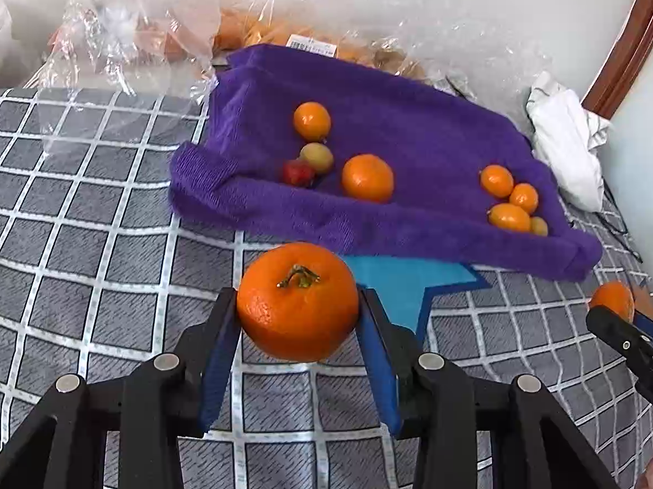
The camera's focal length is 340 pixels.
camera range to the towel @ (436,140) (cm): 34
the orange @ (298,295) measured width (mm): 39
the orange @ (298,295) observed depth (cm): 10
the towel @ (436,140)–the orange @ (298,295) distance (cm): 30
